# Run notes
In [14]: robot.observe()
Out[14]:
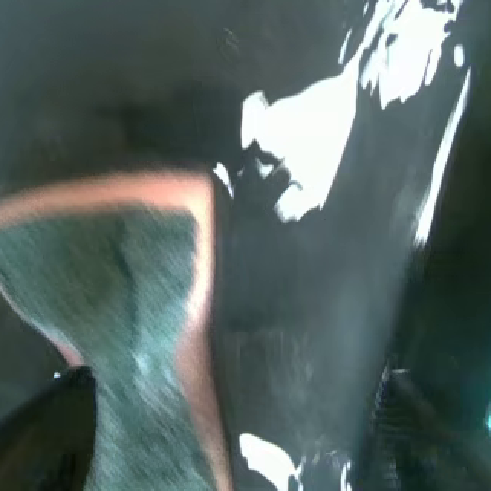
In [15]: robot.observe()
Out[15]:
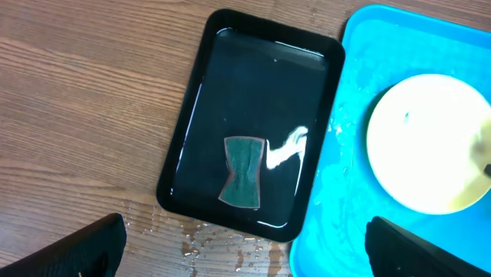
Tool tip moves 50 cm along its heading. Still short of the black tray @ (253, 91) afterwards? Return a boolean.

False

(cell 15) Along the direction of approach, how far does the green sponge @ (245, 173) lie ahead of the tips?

Around 19.9 cm.

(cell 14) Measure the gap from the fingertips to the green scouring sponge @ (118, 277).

Around 3.6 cm.

